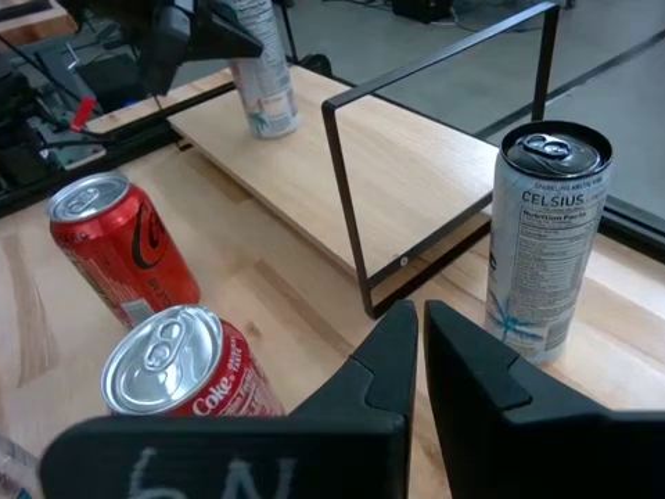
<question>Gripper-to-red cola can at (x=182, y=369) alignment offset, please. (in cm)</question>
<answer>Left: 9.7 cm, down: 6.1 cm</answer>
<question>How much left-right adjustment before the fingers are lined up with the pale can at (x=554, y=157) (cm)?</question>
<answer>Right: 7.2 cm</answer>
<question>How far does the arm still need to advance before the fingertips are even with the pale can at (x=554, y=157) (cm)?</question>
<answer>12.4 cm</answer>
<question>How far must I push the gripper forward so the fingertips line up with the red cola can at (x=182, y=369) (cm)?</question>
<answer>6.5 cm</answer>
